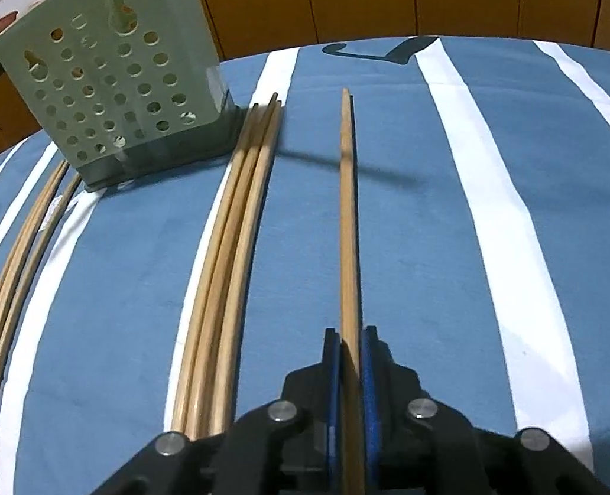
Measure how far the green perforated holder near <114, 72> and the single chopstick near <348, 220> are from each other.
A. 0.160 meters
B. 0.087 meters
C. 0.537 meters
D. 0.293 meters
A
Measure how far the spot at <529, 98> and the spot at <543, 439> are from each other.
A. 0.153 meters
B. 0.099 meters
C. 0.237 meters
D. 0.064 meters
C
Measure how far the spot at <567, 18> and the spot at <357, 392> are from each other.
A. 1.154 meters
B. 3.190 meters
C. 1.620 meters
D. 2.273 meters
C
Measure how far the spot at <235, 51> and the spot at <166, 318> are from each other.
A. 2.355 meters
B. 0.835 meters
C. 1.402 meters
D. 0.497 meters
C
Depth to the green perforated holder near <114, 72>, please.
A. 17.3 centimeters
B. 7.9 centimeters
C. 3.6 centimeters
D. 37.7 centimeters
A
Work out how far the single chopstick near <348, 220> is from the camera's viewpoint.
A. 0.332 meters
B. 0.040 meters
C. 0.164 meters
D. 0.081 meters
C
